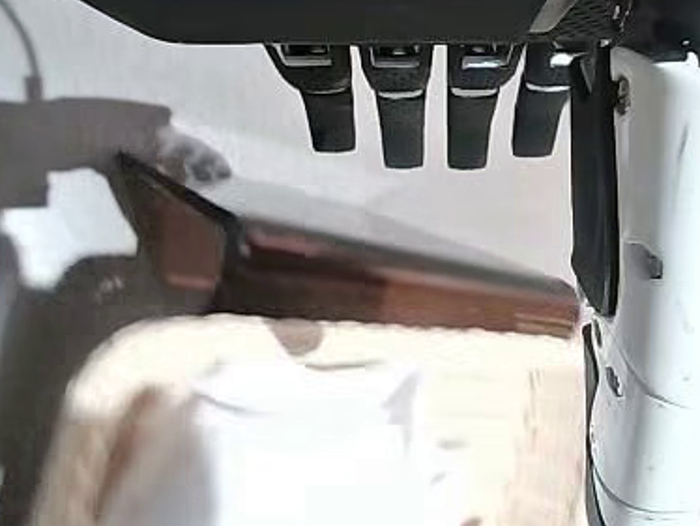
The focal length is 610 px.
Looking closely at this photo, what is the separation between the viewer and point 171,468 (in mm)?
298

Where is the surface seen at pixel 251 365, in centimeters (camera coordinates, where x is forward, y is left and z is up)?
(30.7, 4.6, -4.9)

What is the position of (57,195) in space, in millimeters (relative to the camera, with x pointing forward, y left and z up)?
(608, 268, 65)

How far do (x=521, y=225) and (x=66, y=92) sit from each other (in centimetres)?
60.3

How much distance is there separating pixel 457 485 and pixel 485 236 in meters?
0.50

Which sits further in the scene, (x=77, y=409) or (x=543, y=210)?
(x=543, y=210)

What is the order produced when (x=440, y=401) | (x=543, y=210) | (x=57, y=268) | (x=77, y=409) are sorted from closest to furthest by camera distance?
(x=77, y=409) < (x=440, y=401) < (x=57, y=268) < (x=543, y=210)

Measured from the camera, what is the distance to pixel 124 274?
63.5 cm

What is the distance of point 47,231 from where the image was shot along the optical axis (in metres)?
0.61

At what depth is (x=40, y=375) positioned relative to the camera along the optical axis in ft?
2.00

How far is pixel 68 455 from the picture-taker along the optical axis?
0.27 m

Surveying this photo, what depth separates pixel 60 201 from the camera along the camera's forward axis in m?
0.61

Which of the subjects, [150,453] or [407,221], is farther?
[407,221]

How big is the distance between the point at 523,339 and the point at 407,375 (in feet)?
0.23

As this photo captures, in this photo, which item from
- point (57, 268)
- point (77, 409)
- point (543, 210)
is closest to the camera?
point (77, 409)

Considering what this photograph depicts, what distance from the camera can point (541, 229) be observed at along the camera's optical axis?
2.991 feet

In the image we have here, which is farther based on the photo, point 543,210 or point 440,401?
point 543,210

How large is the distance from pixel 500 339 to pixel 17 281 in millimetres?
456

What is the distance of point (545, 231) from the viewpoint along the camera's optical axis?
2.999 ft

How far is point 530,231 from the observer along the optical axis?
90.1 centimetres

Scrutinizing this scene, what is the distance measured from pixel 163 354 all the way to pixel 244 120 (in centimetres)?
45.4

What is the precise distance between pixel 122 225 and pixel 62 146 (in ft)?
0.29

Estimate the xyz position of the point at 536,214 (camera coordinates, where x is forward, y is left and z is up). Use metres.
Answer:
(0.902, -0.285, 0.073)
